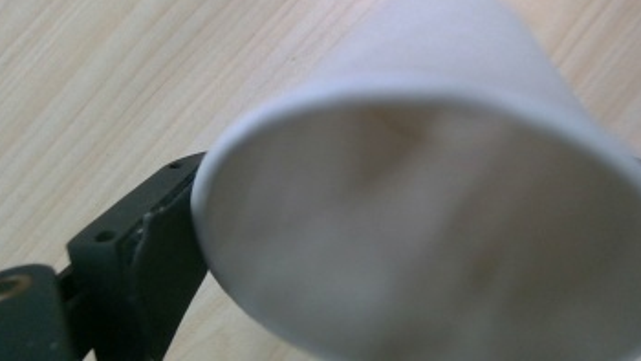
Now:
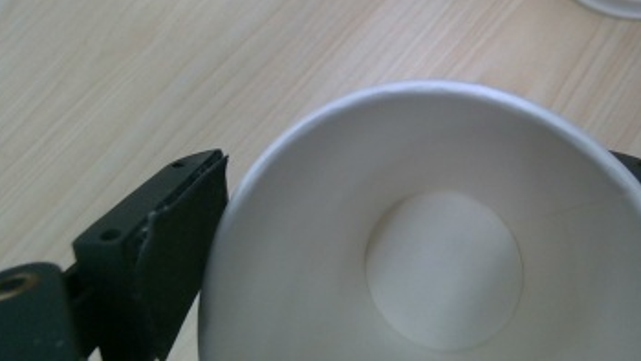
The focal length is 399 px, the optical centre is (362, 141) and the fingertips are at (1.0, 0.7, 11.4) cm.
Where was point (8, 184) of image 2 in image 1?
out of view
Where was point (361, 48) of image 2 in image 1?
out of view
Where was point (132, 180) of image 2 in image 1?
[104, 110]
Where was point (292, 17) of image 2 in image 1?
out of view
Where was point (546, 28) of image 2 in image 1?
out of view
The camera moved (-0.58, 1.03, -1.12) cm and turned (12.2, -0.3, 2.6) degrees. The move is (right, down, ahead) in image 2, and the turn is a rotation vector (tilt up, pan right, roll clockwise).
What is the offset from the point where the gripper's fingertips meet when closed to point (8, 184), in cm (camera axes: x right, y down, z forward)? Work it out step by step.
Match in image 1: out of view, so can't triangulate
Depth: about 18.8 cm
Right of the camera: about -16.9 cm
Down from the camera: about 2.0 cm
Offset = (right, down, depth) - fingertips = (-16.9, 2.0, 18.8) - (1.0, 0.7, 11.4) = (-17.9, 1.3, 7.4) cm
Between the fingers? no
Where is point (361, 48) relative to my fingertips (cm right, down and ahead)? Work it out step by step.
Match in image 1: out of view, so can't triangulate
Depth: about 19.3 cm
Right of the camera = (x - centre x) * depth / focal length = (361 - 362) * 19.3 / 399 = 0.0 cm
Down from the camera = (y - centre y) * depth / focal length = (48 - 141) * 19.3 / 399 = -4.5 cm
Offset = (right, down, depth) - fingertips = (0.0, -4.5, 19.3) - (1.0, 0.7, 11.4) = (-1.0, -5.2, 7.9) cm
Between the fingers? no
